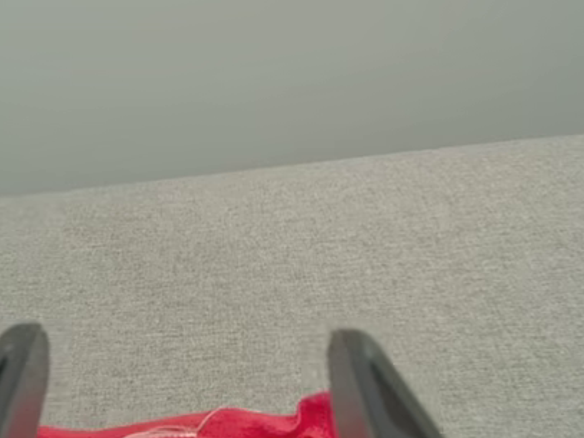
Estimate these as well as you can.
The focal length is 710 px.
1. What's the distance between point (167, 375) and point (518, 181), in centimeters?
22.7 centimeters
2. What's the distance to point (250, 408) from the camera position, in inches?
9.8 inches
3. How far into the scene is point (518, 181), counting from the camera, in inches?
15.7 inches
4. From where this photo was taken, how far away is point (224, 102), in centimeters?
59.9 centimeters
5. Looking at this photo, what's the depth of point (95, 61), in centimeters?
57.1 centimeters
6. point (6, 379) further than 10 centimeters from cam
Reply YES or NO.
NO
